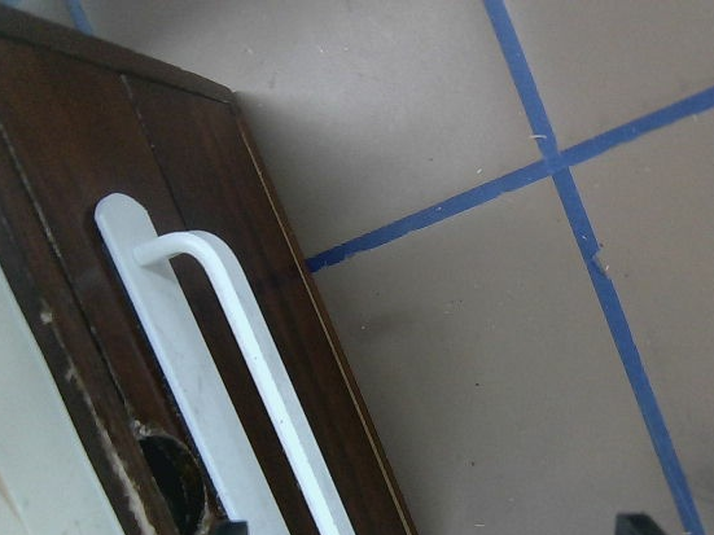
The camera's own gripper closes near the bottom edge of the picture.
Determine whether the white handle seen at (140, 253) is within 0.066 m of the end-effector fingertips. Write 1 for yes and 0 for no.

0

